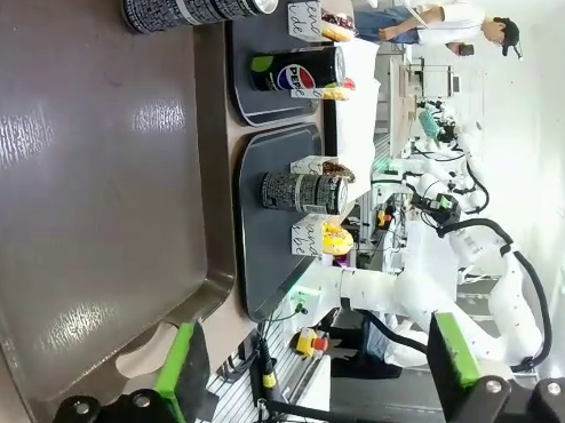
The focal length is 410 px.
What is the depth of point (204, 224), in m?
0.497
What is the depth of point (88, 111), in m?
0.310
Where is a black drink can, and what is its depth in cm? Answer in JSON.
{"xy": [303, 193], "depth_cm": 57.4}
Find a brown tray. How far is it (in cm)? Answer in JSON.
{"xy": [93, 162], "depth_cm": 32.1}
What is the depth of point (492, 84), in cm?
466.2
